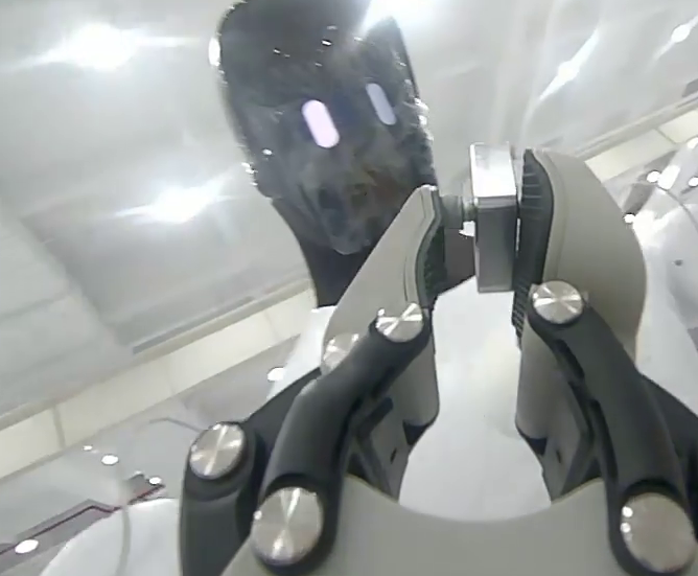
I'd like the distance from the camera to the point at (117, 439). roughly 5.35 m
I'd like the distance from the camera to the point at (206, 219). roughly 4.90 m
I'd like the distance from the camera to the point at (564, 318). roughly 0.08 m
I'd like the distance from the camera to the point at (558, 130). roughly 5.58 m
I'd like the distance from the camera to the point at (507, 493). roughly 0.26 m
I'd like the distance from the camera to the point at (589, 87). roughly 5.08 m
Find the depth of the point at (580, 7). roughly 4.19 m
Find the real distance, not the image one, between the point at (564, 318) and the point at (507, 493). roughly 0.20 m
